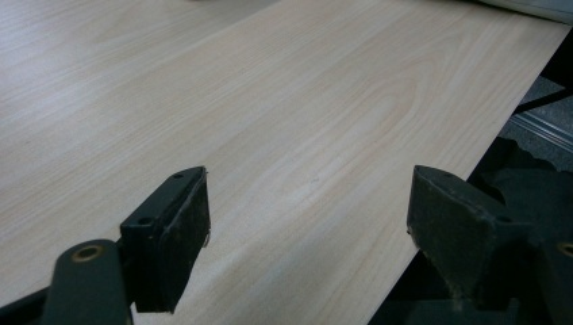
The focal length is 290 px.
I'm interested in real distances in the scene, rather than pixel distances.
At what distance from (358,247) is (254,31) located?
176mm

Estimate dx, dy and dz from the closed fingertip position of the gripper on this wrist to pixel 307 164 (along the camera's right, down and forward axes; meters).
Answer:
(0.002, -0.006, 0.048)

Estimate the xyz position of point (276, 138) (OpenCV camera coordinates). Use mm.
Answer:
(-6, -14, 170)

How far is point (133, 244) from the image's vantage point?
0.209ft

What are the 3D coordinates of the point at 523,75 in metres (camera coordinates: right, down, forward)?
(0.176, -0.065, 0.216)

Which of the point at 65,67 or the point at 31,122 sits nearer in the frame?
the point at 31,122

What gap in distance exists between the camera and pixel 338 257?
13.4 centimetres

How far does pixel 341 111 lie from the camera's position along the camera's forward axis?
0.606 ft

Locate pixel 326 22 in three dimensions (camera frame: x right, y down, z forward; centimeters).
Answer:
(3.2, -11.5, 23.9)

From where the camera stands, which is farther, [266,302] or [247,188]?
[247,188]

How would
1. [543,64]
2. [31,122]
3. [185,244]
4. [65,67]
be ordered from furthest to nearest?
[543,64] → [65,67] → [31,122] → [185,244]

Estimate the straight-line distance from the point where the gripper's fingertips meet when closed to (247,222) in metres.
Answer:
0.044

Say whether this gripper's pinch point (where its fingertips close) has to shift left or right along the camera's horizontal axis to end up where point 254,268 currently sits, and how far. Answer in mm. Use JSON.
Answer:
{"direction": "left", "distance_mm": 24}

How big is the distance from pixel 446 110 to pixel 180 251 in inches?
7.30

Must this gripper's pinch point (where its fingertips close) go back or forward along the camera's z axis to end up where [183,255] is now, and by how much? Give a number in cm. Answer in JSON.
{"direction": "back", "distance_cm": 3.8}

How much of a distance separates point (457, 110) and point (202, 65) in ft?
0.570

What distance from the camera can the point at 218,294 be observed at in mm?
122

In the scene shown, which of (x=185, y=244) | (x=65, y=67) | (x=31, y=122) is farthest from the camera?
(x=65, y=67)

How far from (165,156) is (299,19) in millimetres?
159

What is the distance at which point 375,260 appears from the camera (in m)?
0.134

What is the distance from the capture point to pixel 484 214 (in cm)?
6.7

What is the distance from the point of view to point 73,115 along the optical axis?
0.169m

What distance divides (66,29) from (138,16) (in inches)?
1.98

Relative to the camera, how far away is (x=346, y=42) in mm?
225

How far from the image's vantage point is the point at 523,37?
0.244m

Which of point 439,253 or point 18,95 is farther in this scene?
point 18,95

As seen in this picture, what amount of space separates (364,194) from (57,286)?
0.426 ft
